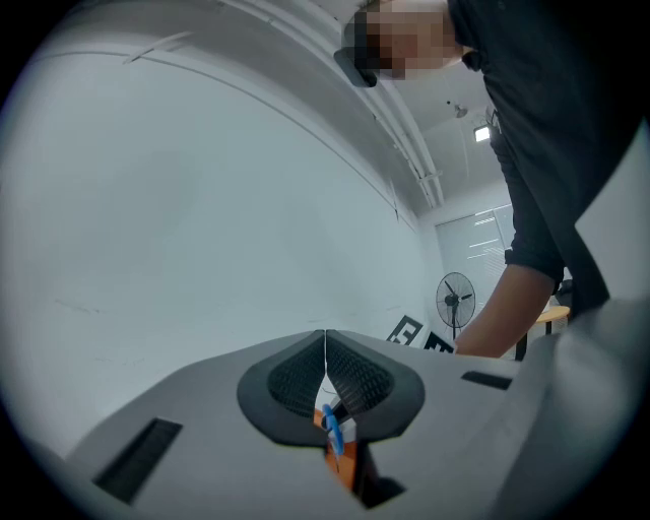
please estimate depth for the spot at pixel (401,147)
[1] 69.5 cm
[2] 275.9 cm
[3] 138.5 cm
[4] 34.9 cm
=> 3
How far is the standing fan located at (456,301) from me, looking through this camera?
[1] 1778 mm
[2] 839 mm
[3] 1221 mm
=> 1
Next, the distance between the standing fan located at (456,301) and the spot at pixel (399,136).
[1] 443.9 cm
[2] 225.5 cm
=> 2
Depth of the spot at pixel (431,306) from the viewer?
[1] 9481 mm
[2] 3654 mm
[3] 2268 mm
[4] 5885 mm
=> 3
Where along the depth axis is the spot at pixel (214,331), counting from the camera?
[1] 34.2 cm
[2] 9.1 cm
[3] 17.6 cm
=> 1
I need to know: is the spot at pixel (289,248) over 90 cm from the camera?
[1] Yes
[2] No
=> 2
